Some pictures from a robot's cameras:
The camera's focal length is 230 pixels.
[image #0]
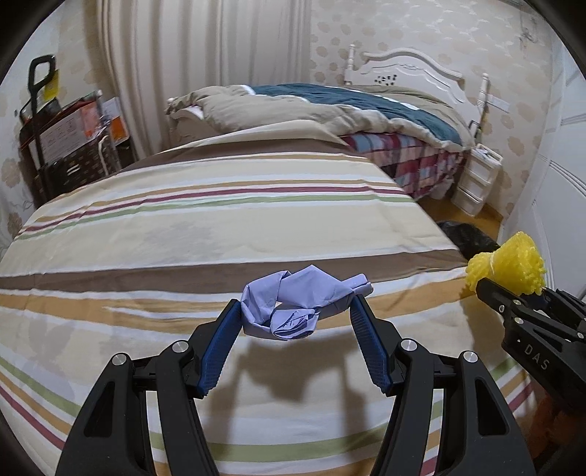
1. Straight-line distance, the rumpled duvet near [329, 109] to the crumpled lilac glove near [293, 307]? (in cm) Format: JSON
{"estimate_cm": 51.8}
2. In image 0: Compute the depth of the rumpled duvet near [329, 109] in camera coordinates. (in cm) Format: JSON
{"estimate_cm": 46.9}
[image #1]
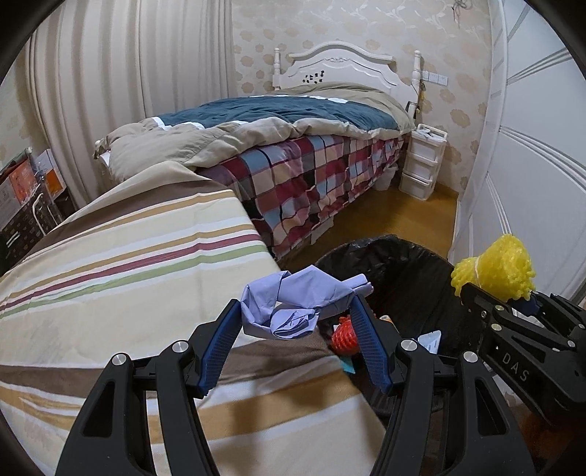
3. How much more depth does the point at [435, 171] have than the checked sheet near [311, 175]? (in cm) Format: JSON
{"estimate_cm": 73.4}
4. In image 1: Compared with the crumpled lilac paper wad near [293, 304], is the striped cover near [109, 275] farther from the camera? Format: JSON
{"estimate": true}
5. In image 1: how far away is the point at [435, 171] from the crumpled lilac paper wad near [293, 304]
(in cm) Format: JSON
{"estimate_cm": 184.1}
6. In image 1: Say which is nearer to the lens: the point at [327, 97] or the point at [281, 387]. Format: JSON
{"estimate": "point at [281, 387]"}
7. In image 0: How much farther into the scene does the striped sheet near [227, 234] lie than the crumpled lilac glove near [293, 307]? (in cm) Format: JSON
{"estimate_cm": 10.3}
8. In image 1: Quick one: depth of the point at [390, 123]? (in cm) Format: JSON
{"estimate_cm": 107.8}
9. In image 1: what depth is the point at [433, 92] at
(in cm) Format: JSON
{"estimate_cm": 126.9}
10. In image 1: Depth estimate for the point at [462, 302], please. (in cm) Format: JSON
{"estimate_cm": 13.4}
